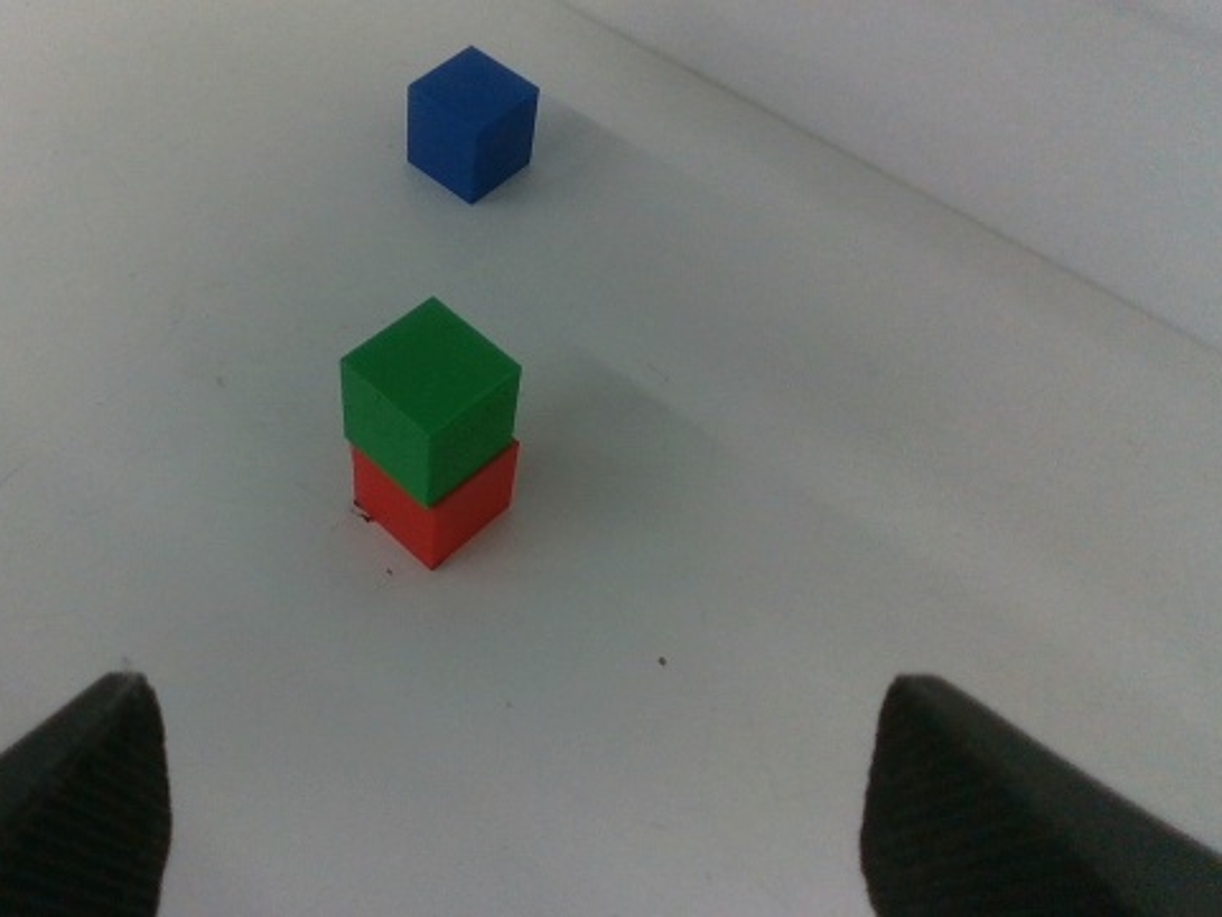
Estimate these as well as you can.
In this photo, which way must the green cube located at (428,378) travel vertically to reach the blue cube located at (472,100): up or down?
up
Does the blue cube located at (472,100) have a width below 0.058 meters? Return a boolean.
false
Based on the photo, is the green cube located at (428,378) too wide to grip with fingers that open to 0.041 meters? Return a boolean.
true
